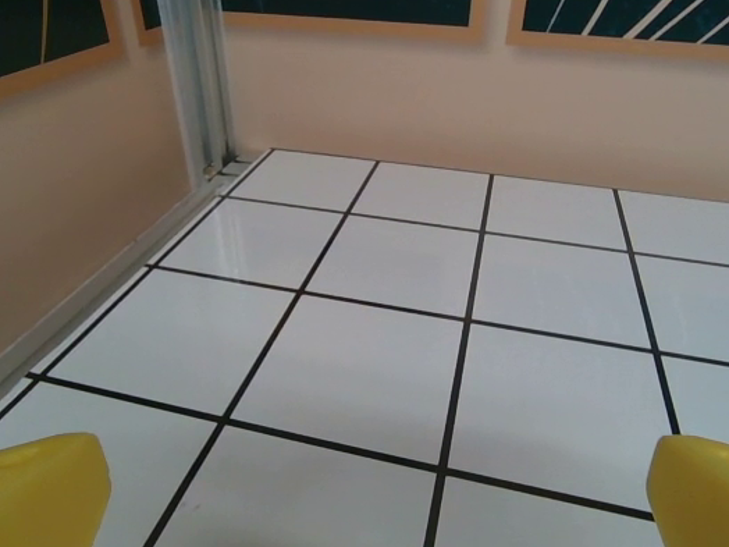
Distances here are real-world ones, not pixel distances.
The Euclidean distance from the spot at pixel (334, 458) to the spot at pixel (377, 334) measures 8.2 centimetres.
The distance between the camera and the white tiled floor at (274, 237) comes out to 38.2 centimetres.
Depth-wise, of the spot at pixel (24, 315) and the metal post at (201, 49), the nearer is the spot at pixel (24, 315).
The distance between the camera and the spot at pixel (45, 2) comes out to 34.2 centimetres.
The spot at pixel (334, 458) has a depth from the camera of 23.5 centimetres.
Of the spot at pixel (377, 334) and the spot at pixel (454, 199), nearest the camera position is the spot at pixel (377, 334).
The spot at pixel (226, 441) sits 24.2 centimetres from the camera.
